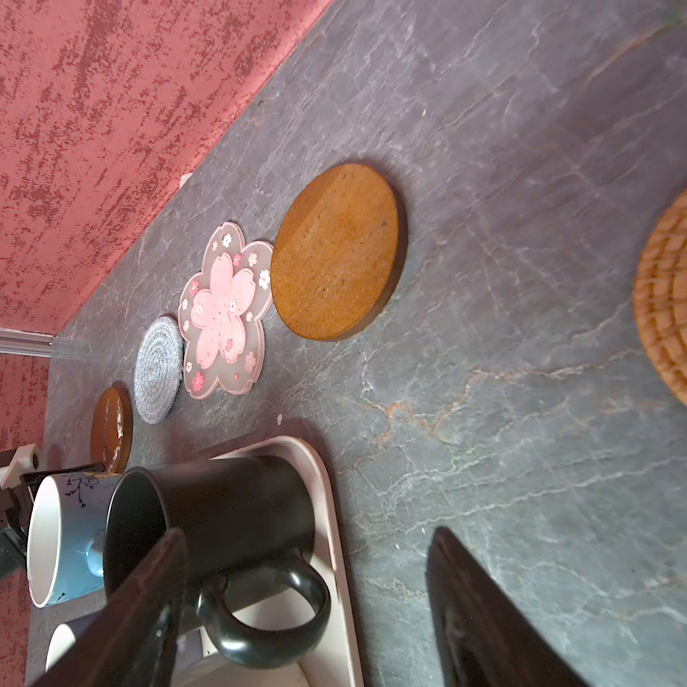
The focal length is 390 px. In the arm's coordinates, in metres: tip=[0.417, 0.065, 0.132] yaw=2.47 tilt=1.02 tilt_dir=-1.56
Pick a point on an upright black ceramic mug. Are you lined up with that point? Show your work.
Upright black ceramic mug: at (235, 511)
Spot straight below the gripper: (492, 507)
Gap right in the picture ≈ -0.109 m
Gap up in the picture ≈ -0.007 m
Picture right, in the arm's axes = (cos(yaw), sin(yaw)) = (cos(2.47), sin(2.47)) = (-0.783, 0.622)
Picture up, in the arm's axes = (-sin(yaw), cos(yaw)) = (-0.622, -0.783)
Move = gap right × picture right + gap up × picture up = -0.109 × (-0.783, 0.622) + (-0.007) × (-0.622, -0.783) = (0.090, -0.062) m
Goal = tip + move = (0.417, 0.065) + (0.090, -0.062) = (0.507, 0.003) m
Distance to move = √(0.090² + (-0.062)²) = 0.109 m
Lined up (within 0.02 m)? 0.109 ≥ 0.02, so no
